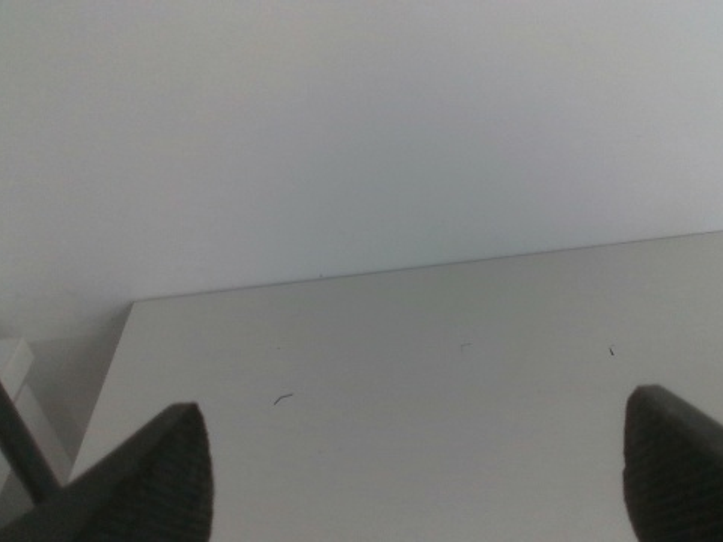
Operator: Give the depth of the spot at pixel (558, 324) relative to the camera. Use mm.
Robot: 573
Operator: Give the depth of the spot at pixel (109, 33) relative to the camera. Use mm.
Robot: 523
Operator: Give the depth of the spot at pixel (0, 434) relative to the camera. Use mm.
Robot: 447
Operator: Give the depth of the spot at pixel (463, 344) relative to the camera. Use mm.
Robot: 563
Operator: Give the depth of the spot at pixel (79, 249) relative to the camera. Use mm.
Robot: 632
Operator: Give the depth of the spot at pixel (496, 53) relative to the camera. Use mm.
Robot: 541
